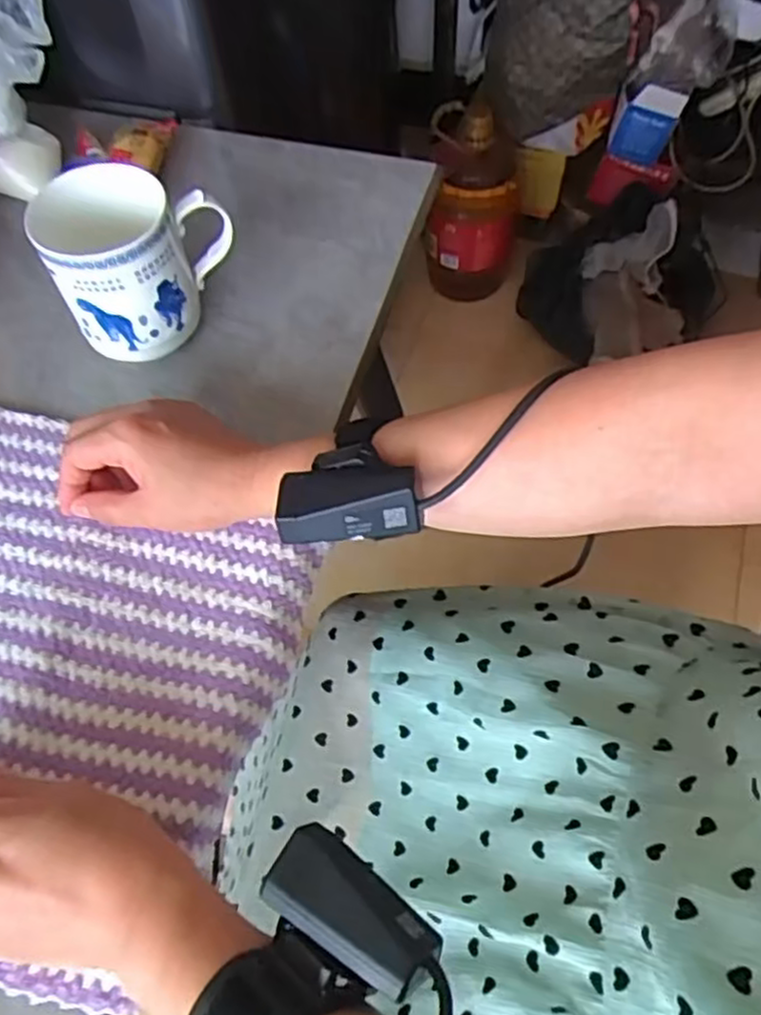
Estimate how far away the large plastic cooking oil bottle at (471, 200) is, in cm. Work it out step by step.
Endpoints: (480, 100), (466, 302)
Real size ≈ 33.4 cm
Apparent size = sqrt((480 - 466)^2 + (302 - 100)^2) = 202 px
Focal length ≈ 730 px
Distance from the camera = focal length * real size / apparent size = 730 * 33.4 / 202 = 120.7 cm
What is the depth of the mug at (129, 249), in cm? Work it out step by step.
Endpoints: (23, 230), (234, 230)
Real size ≈ 13.7 cm
Apparent size = 234 - 23 = 211 px
Distance from the camera = focal length * real size / apparent size = 730 * 13.7 / 211 = 47.4 cm
